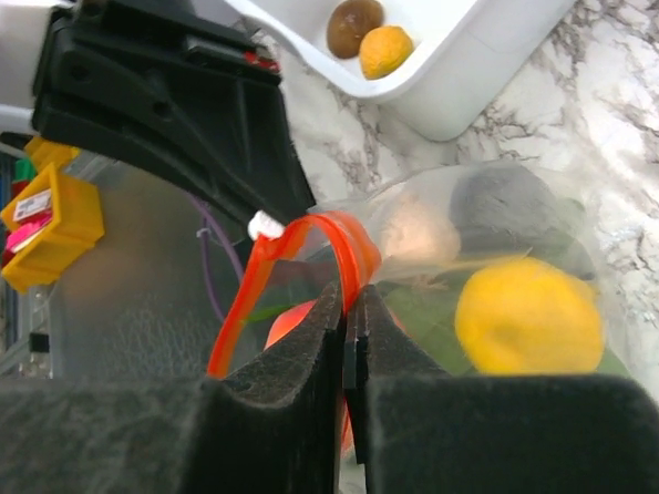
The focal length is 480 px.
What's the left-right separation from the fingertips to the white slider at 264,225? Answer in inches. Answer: Left: 1.7 in
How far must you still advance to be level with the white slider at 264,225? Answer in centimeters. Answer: 6.2 cm
